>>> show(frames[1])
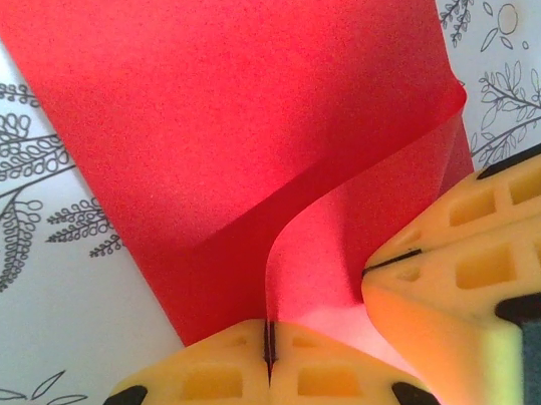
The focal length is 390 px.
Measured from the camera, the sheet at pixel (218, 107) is 0.08 m away.
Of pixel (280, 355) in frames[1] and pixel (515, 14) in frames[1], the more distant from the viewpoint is pixel (515, 14) in frames[1].
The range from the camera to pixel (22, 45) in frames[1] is 0.06 m.
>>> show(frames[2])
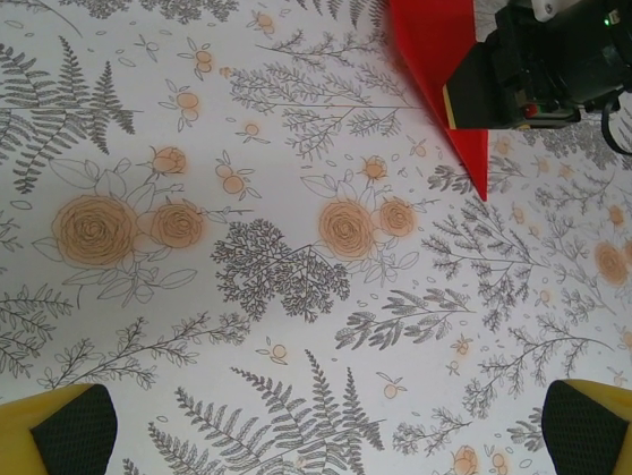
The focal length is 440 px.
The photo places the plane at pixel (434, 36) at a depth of 0.36 m.
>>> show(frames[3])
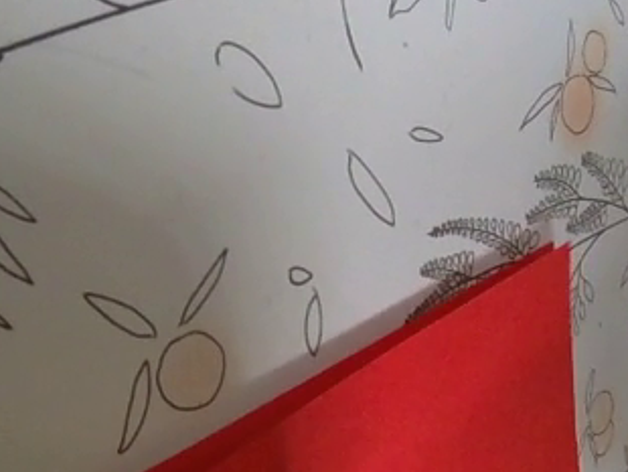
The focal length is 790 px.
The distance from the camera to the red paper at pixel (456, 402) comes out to 0.12 m.
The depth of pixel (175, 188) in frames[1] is 0.08 m.
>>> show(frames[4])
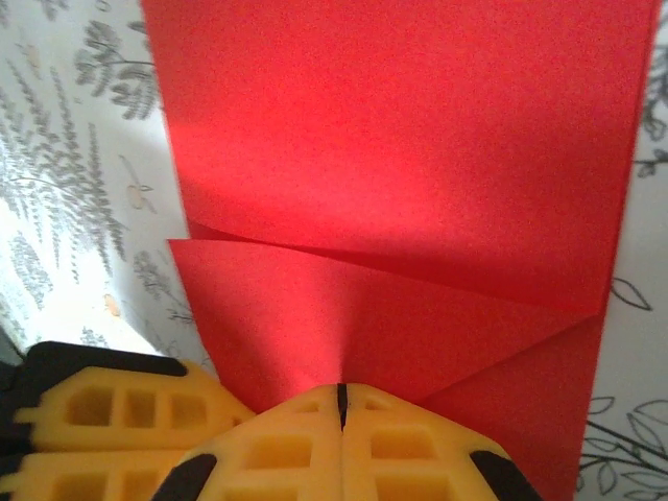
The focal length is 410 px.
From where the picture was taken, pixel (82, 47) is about 0.12 m away.
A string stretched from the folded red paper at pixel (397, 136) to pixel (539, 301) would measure 0.03 m.
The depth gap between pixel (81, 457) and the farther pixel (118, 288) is 0.08 m.
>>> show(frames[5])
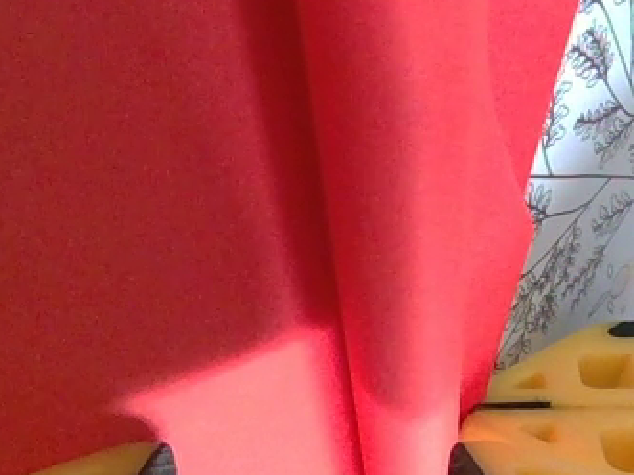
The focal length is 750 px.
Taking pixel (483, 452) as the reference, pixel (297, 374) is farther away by 0.02 m.
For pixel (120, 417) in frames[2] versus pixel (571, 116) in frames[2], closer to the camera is pixel (120, 417) in frames[2].
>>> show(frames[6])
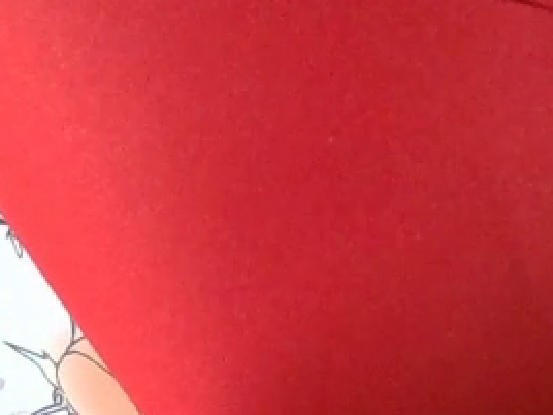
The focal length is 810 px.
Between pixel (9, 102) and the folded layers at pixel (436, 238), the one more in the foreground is the folded layers at pixel (436, 238).
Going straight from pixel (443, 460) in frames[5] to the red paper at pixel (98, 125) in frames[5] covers 0.08 m.
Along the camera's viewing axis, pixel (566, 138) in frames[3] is 0.14 m out.
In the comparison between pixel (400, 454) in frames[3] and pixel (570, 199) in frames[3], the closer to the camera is pixel (400, 454) in frames[3].
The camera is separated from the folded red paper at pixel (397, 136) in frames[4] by 0.07 m.
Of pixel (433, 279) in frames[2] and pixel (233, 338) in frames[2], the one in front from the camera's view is pixel (233, 338) in frames[2].
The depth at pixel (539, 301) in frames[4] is 0.06 m.
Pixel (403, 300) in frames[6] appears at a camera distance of 0.07 m.
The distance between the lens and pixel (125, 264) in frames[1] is 0.08 m.
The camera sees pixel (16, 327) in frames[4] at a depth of 0.33 m.
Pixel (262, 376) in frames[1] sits 0.07 m from the camera.
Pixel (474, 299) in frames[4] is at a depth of 0.07 m.
